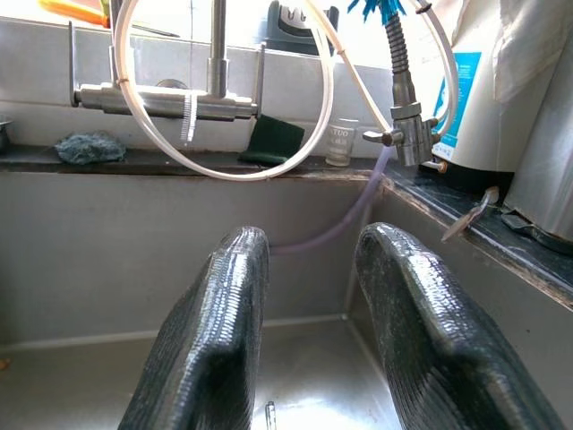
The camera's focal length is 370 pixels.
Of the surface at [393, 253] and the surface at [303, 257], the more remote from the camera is the surface at [303, 257].
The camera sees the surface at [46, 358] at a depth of 42cm.
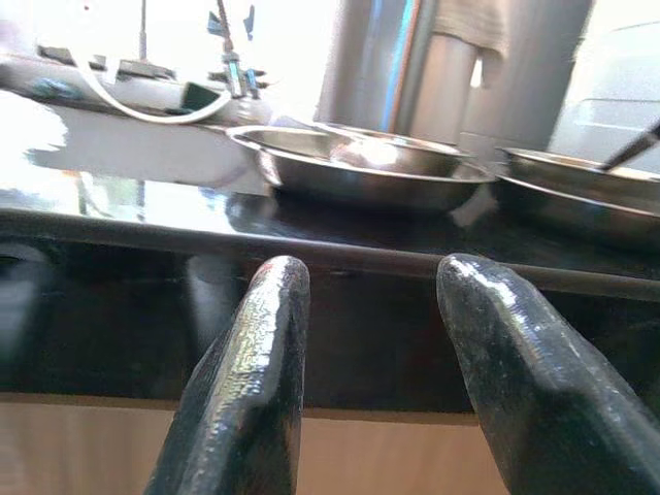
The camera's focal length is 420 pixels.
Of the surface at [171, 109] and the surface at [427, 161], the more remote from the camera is the surface at [171, 109].
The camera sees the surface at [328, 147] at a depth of 40cm.
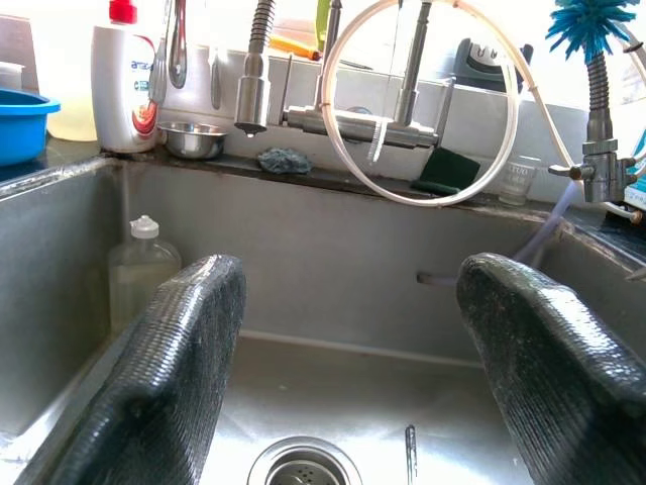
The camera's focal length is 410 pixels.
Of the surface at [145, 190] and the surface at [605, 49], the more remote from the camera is the surface at [145, 190].
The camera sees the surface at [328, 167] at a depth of 52cm.
